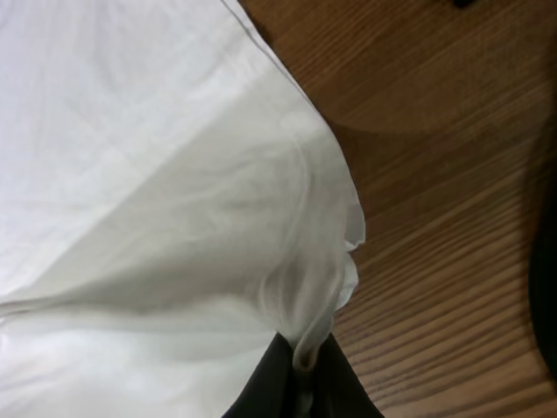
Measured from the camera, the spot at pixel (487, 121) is 23 centimetres away.
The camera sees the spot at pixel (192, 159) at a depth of 30 centimetres.
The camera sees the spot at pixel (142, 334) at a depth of 35 centimetres.
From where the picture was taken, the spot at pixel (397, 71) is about 24 centimetres away.
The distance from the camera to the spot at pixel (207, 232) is 31 centimetres.
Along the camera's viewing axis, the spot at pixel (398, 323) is 26 centimetres out.
